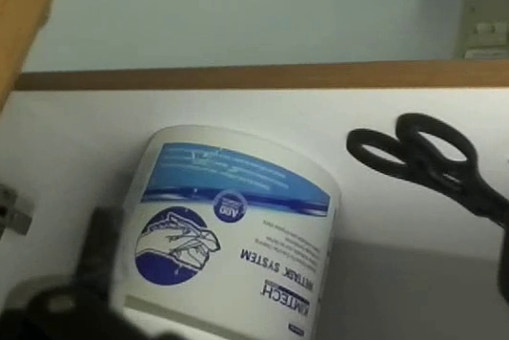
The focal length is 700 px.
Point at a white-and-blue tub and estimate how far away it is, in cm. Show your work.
Pixel: (232, 249)
Edge pixels: (211, 334), (242, 132)
Size in pixels = √((242 - 211)² + (334 - 132)²) = 204 px
Physical size ≈ 14.1 cm
Depth = focal length × physical size / size in pixels = 700 × 14.1 / 204 = 48.4 cm
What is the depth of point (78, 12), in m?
1.218
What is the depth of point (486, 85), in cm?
34.8
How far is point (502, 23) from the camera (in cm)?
73.7
